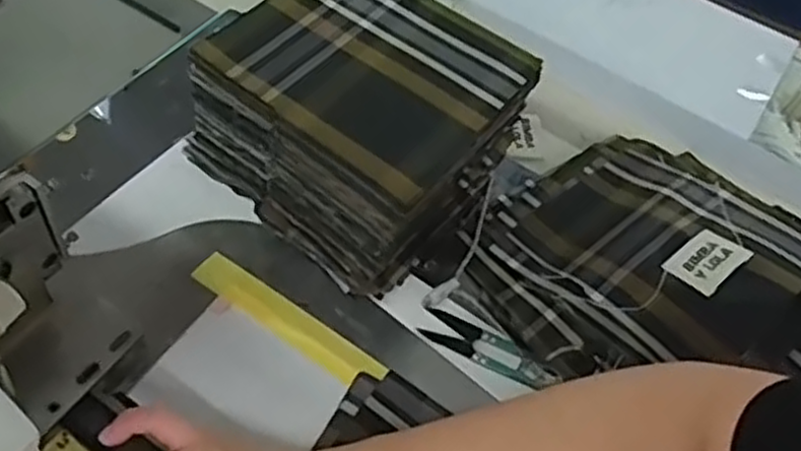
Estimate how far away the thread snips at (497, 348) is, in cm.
47.7
